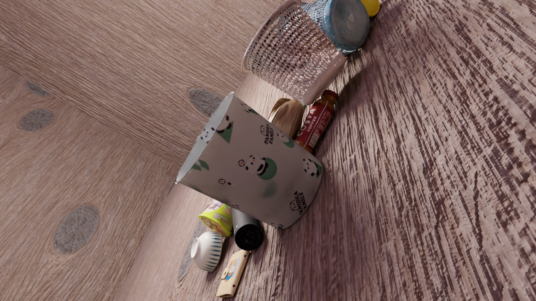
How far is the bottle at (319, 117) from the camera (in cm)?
94.2
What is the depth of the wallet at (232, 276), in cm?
92.8
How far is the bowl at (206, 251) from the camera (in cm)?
112.1
